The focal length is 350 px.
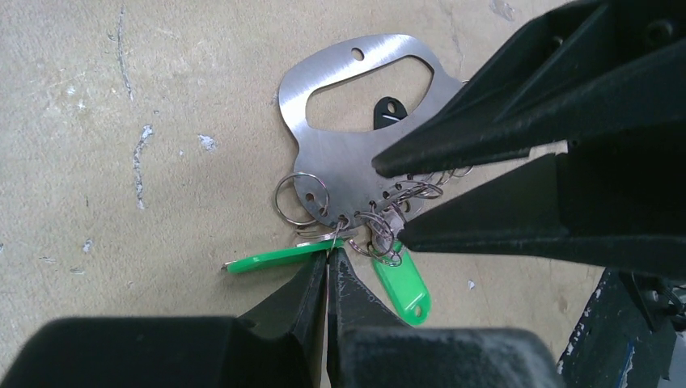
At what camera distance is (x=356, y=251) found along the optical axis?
0.165 m

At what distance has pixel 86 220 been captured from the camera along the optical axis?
0.110 meters

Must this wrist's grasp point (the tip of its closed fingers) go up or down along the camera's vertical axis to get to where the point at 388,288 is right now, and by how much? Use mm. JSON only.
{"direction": "down", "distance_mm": 20}

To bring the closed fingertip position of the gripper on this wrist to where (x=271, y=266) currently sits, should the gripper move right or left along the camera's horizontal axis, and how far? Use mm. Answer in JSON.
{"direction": "left", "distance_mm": 23}

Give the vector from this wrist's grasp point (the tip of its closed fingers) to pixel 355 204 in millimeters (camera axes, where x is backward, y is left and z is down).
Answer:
(-19, -11, -22)

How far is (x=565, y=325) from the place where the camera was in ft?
0.841

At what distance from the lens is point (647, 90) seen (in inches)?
2.86

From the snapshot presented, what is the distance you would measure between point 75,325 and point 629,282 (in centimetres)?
40.1

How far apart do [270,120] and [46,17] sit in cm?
8.0

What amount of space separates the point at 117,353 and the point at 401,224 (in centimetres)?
15.3

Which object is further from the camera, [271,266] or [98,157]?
[271,266]

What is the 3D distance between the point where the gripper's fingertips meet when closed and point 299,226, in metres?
0.018

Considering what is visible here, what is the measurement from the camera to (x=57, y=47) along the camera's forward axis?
11.4 cm

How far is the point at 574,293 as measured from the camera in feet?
0.893

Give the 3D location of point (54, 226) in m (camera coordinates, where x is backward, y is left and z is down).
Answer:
(-0.106, 0.090, 0.009)

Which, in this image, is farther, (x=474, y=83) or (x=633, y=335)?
(x=633, y=335)

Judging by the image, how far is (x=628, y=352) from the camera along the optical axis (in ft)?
0.962

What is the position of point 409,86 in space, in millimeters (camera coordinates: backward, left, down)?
(-205, -36, -65)

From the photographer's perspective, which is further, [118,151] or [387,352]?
[118,151]

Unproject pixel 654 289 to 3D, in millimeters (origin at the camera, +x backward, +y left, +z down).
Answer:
(-331, -294, 89)

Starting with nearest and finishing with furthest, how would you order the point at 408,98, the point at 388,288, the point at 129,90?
the point at 129,90 → the point at 388,288 → the point at 408,98

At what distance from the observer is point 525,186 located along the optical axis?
119 millimetres

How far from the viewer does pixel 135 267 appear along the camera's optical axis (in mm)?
116

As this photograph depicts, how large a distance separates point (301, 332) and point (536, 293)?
0.232 meters

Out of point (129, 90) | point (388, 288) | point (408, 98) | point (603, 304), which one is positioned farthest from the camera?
point (603, 304)

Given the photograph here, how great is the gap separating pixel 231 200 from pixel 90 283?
0.053m

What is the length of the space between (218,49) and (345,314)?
12.2cm
